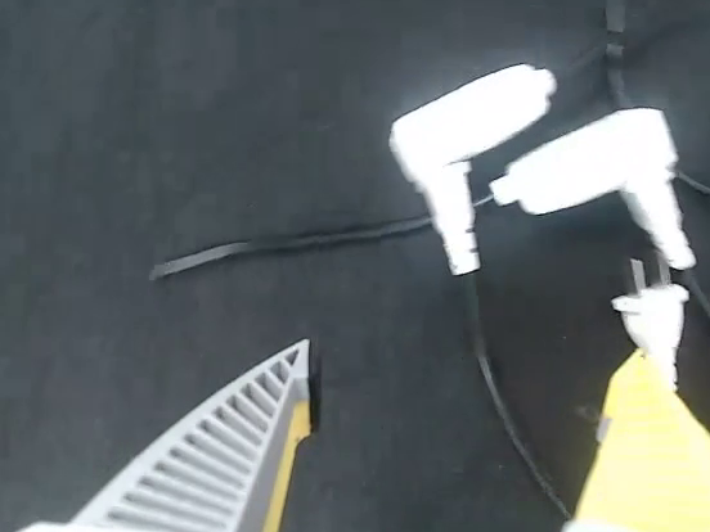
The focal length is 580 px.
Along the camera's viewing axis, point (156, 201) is 21.2 cm out.
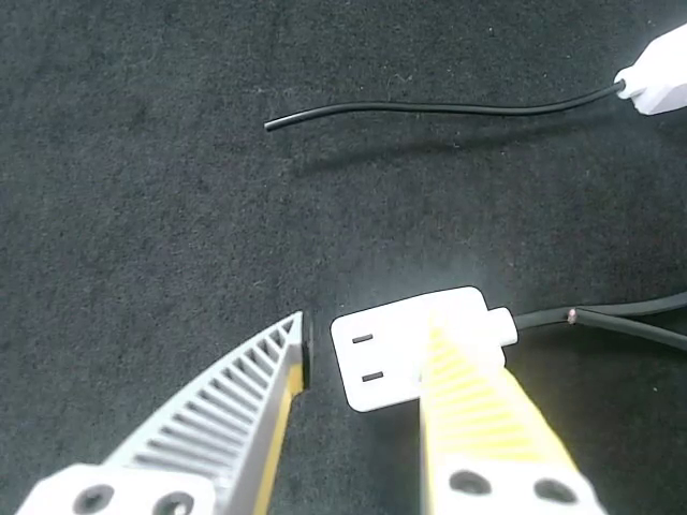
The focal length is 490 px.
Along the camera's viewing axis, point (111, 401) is 16.8 cm out.
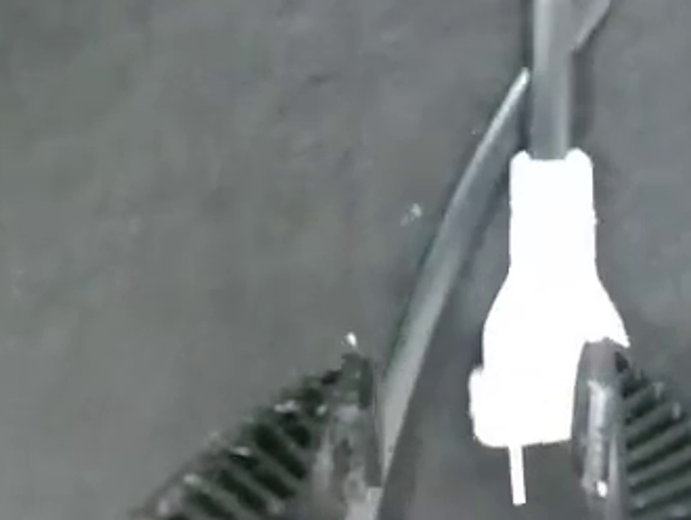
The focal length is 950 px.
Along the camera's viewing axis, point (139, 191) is 13.1 cm out.
